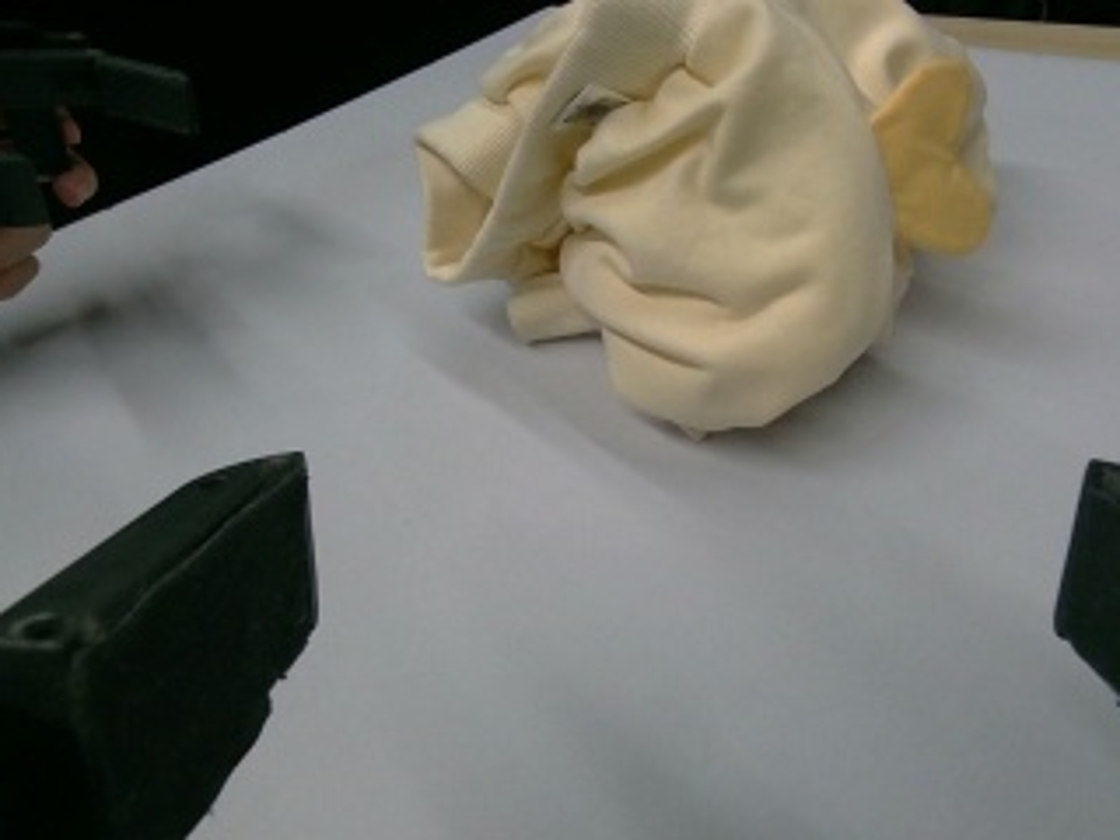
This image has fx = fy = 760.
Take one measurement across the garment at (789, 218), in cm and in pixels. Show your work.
Actual span ~ 17.6 cm
Endpoints: (428, 218), (988, 218)
Span in pixels = 988 - 428 = 560 px
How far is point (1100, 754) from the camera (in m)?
0.14
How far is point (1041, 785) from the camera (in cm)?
13.8
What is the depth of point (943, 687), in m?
0.15
